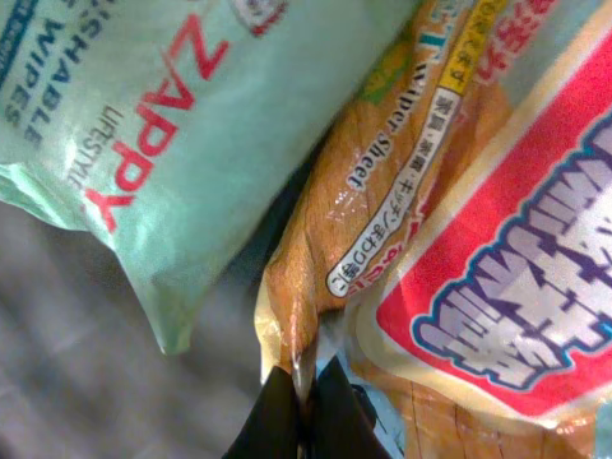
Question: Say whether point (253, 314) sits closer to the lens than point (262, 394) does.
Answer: no

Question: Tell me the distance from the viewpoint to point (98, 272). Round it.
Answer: 10 centimeters

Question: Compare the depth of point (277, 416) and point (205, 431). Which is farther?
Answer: point (205, 431)

